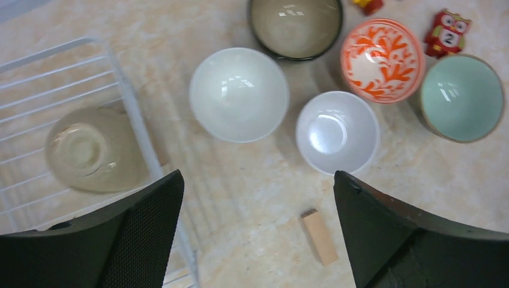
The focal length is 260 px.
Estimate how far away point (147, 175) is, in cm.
33.7
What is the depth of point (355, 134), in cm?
37.4
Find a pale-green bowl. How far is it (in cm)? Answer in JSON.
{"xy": [461, 88], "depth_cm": 37.3}
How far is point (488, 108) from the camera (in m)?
0.355
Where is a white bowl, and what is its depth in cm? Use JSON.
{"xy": [239, 91], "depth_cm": 36.0}
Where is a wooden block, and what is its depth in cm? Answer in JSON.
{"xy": [319, 231], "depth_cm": 36.5}
